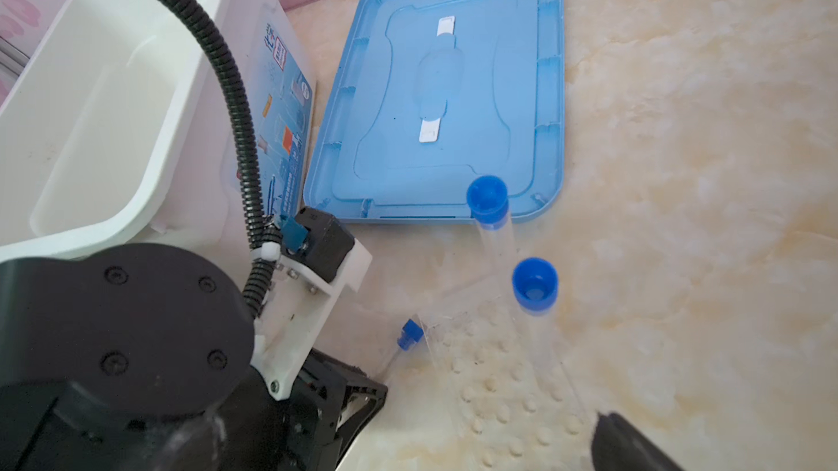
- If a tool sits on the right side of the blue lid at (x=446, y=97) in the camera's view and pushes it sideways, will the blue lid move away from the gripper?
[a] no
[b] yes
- [a] no
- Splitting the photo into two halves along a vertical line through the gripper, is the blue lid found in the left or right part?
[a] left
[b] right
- [b] right
